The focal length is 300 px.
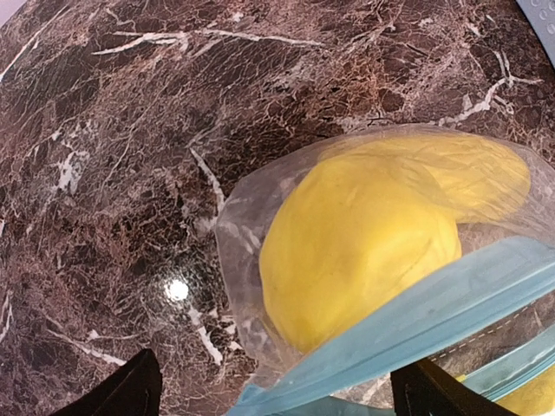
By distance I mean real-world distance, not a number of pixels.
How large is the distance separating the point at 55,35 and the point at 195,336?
0.273 meters

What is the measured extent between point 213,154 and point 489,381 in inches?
9.73

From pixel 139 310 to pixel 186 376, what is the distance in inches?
1.99

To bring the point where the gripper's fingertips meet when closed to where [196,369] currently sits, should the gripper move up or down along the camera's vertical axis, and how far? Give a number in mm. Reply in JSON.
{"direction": "down", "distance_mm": 44}

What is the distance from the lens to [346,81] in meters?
0.167

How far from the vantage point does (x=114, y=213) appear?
0.169m

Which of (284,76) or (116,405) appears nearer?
(116,405)

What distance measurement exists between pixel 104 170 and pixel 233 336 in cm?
13.2

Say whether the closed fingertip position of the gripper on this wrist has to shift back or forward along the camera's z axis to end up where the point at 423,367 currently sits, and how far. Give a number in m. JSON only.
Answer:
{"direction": "back", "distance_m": 0.020}

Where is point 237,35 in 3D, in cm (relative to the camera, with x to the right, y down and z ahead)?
(-2.2, -11.4, 17.3)

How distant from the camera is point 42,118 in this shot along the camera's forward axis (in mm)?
178

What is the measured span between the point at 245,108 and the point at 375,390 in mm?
191

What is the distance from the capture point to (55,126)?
0.579 feet

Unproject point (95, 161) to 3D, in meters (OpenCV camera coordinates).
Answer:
(-0.115, -0.031, 0.172)

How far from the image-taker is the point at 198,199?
0.548ft

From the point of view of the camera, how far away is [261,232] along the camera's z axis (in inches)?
6.44

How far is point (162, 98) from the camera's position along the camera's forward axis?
17.3cm

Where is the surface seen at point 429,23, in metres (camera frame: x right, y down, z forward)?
(0.117, -0.136, 0.167)

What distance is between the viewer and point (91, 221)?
170 mm

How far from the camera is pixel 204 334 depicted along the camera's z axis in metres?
0.162

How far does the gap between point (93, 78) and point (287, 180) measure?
0.161 m

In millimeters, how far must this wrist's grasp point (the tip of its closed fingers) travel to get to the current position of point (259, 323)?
69

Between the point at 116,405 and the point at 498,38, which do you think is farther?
the point at 498,38

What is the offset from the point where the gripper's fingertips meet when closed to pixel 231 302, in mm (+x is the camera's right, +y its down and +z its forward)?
(-25, -1, 70)
